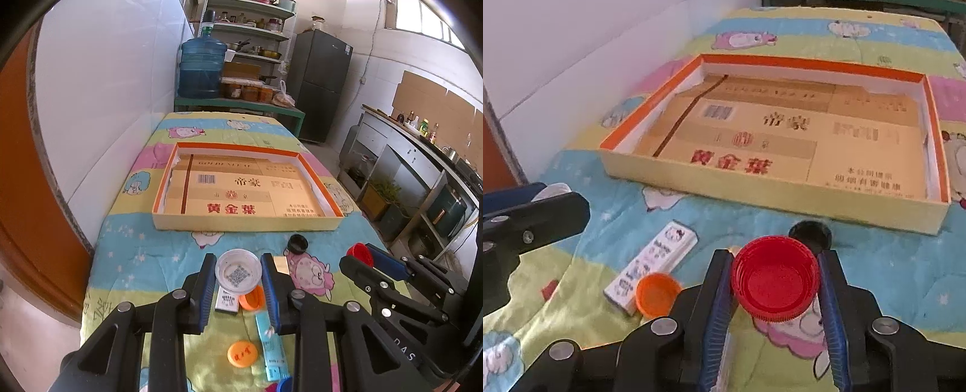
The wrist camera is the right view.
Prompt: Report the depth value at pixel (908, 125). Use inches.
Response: 12.6 inches

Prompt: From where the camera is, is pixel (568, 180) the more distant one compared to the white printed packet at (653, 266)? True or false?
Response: true

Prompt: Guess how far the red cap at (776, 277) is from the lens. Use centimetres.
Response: 11.6 centimetres

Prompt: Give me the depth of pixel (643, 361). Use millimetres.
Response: 66 millimetres

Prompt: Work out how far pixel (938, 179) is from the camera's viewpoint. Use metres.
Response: 0.239 metres

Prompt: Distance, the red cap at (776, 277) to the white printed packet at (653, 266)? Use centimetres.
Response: 13.7 centimetres

